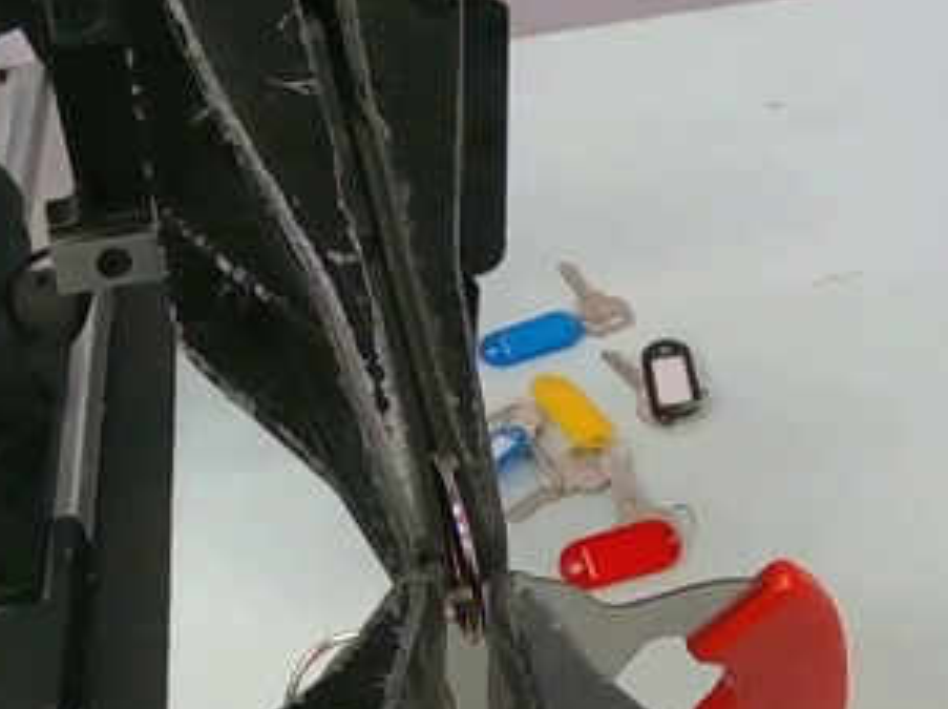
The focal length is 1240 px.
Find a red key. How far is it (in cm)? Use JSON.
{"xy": [637, 549], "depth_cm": 48.2}
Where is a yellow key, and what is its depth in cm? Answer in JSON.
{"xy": [581, 423], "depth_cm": 52.4}
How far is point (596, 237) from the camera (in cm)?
61.1
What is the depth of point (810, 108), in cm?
66.5
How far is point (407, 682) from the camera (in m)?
0.109
